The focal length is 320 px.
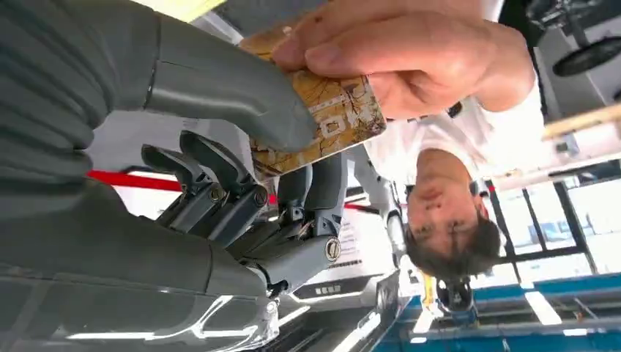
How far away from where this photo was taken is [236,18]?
5.001ft

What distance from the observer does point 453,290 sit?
5.571 feet

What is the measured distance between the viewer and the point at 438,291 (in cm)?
169.8

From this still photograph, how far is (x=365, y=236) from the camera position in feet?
19.09

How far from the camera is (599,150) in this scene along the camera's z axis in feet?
6.82

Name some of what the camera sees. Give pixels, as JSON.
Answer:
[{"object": "card", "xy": [322, 121]}]

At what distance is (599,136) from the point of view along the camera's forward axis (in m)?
2.07

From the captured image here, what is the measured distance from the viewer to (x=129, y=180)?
109.5cm

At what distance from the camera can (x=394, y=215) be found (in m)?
1.71
